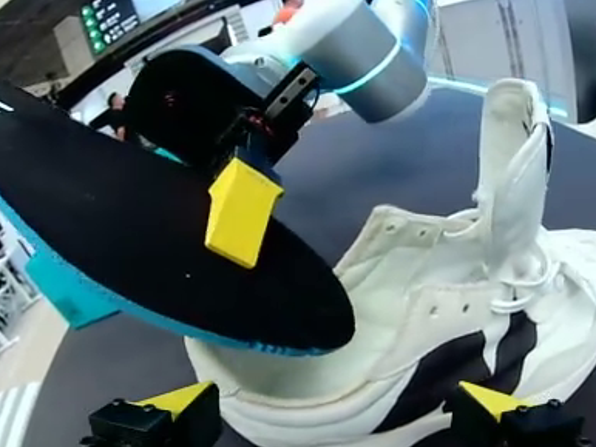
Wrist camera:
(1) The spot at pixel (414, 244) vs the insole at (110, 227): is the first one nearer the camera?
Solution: no
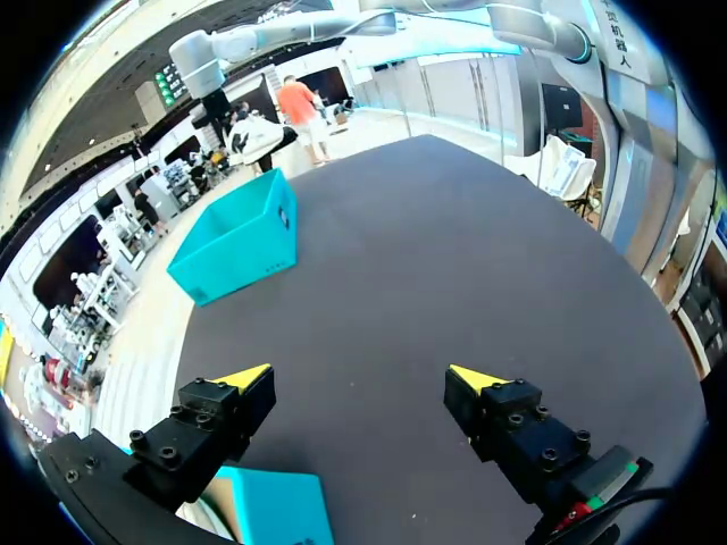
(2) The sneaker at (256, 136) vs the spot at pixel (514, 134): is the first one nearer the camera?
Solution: yes
